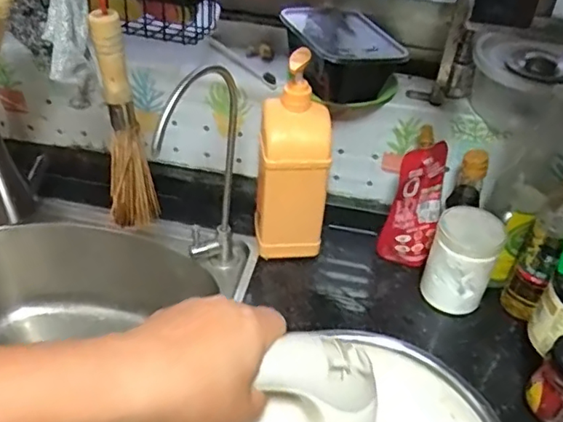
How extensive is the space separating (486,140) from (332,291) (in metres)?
0.288

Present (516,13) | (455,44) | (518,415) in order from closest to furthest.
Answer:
(516,13), (518,415), (455,44)

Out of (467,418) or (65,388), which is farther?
(467,418)

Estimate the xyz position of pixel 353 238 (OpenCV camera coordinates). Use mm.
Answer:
(107, 41, 840)

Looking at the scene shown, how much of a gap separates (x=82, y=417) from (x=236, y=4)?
707mm

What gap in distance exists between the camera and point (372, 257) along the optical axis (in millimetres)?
826

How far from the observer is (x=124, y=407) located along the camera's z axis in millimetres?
273

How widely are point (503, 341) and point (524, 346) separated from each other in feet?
0.083

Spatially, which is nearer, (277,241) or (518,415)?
(518,415)

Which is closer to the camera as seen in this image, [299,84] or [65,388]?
[65,388]

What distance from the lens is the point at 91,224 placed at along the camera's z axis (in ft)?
2.812

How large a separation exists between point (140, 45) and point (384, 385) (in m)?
0.532

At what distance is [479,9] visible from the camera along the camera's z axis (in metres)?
0.464

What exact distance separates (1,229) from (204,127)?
0.338m

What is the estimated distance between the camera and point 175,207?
89.0 centimetres

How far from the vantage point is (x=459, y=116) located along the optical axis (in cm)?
73.4

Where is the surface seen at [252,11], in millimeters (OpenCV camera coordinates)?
(-45, -305, 860)

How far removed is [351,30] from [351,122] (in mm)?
130

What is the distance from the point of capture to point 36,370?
266 mm

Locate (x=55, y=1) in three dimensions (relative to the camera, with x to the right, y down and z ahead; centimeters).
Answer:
(-21.3, -19.7, 52.9)

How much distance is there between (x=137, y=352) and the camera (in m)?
0.290

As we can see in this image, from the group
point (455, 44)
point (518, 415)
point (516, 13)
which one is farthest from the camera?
point (455, 44)

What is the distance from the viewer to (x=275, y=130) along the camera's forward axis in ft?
2.318
